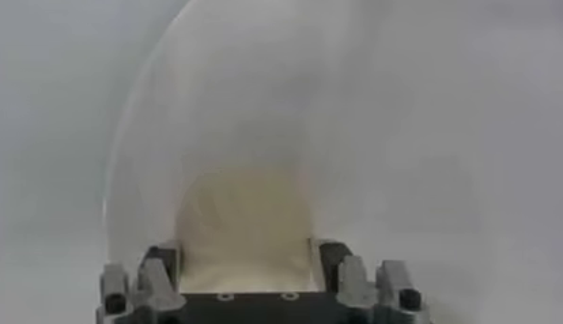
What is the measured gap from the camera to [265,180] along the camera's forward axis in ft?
0.773

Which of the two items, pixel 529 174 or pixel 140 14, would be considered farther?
pixel 529 174

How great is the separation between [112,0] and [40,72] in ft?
0.174

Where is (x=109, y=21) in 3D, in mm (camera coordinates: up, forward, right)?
(73, 221, -89)

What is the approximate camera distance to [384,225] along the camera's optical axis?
0.817 feet

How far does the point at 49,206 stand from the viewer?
0.226 metres

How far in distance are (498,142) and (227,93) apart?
0.146 m

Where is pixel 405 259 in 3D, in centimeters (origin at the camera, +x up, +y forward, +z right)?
(-5.2, 25.2, 6.5)

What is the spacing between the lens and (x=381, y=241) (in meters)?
0.250

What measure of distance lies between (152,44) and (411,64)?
13.5cm

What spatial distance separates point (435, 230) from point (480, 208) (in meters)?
0.027

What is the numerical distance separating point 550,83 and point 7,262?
303 mm

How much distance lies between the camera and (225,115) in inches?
9.06

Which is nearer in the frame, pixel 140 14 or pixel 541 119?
pixel 140 14

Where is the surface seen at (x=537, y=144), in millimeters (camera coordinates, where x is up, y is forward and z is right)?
(9, 256, 135)

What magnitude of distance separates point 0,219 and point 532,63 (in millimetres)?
292

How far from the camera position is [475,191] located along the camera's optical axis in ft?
0.834

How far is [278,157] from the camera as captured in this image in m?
0.237

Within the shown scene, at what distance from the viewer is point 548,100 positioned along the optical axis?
25.5cm

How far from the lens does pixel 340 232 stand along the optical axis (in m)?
0.246
